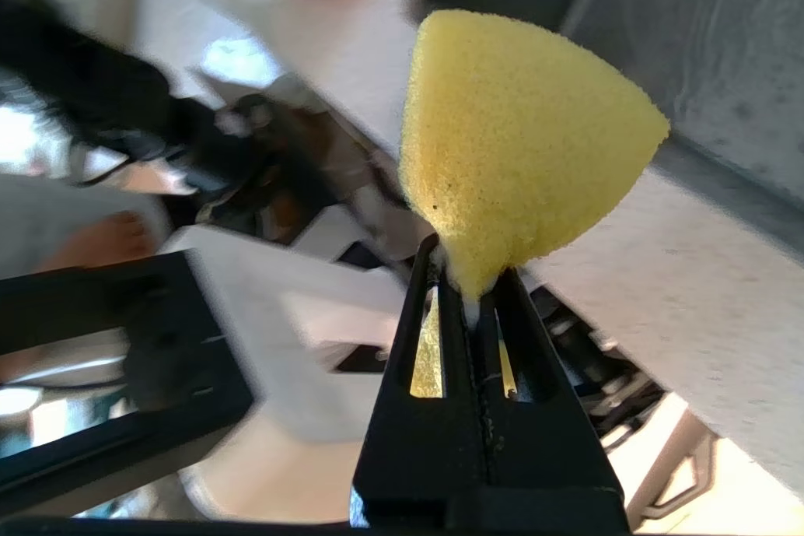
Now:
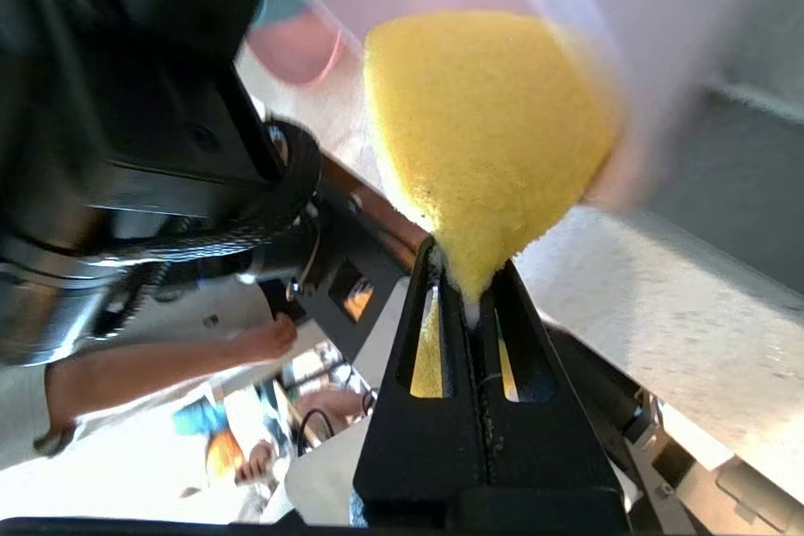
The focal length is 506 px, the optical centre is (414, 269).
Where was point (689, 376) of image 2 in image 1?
[584, 266]
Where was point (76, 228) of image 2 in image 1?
out of view
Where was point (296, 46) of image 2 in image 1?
out of view
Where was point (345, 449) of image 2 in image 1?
[253, 248]
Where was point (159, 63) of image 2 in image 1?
out of view
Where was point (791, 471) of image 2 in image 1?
[654, 351]
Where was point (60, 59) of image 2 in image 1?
out of view
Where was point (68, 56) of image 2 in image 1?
out of view
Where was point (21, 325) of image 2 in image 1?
out of view
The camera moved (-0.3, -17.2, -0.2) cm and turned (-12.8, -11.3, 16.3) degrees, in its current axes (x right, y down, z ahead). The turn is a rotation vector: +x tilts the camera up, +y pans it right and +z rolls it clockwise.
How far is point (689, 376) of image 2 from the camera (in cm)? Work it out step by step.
Same point in image 1: (584, 266)
Lens distortion: small
Without the rotation = (584, 266) rotated by (12.8, 11.3, -16.3) degrees = (687, 76)
Shift in y = 76 - 376 = -300 px
Pixels from centre = 76 - 269 = -193 px
Depth = (focal length * move down - pixels from centre * move ahead) / shift = (506 * (-17.2) - (-193) * (-0.2)) / (-300) = (-8703.2 - 38.6) / (-300) = -8741.8 / (-300) = 29.1 cm
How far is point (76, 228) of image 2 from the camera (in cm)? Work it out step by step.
Same point in image 1: out of view, so can't triangulate
Depth by eye ~ 14.6 cm
